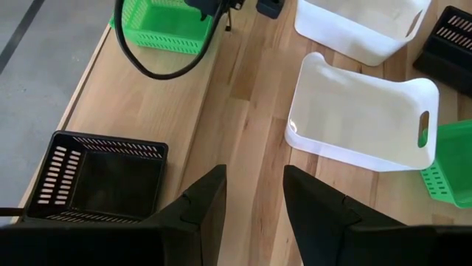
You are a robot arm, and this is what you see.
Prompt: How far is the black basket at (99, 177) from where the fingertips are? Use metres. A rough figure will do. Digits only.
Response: 0.33

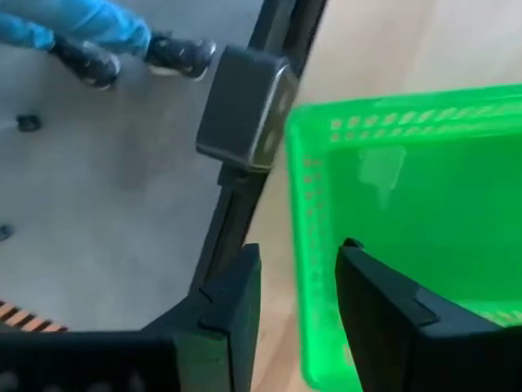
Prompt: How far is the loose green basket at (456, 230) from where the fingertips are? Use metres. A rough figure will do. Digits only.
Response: 0.11

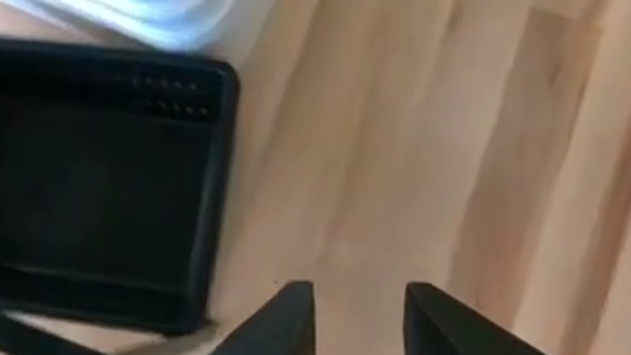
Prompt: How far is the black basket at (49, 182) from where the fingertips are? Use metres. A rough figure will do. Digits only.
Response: 0.27

